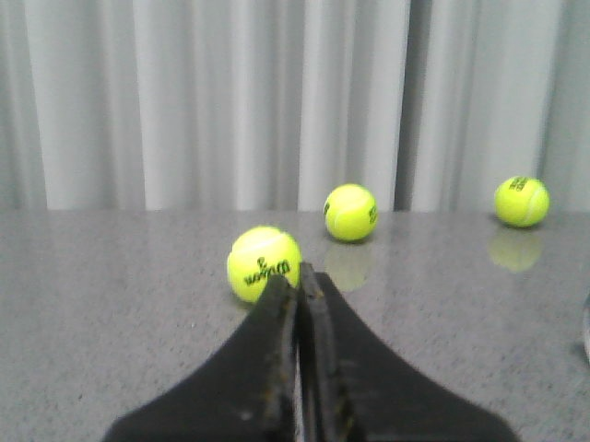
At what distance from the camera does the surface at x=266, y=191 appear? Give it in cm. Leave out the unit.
69
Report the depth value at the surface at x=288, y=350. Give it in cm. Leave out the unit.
8
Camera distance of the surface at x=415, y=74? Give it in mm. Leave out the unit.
656
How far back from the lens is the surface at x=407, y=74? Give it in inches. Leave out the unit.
26
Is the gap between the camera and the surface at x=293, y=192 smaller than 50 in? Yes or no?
yes
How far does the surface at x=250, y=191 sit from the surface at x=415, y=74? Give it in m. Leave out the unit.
0.30
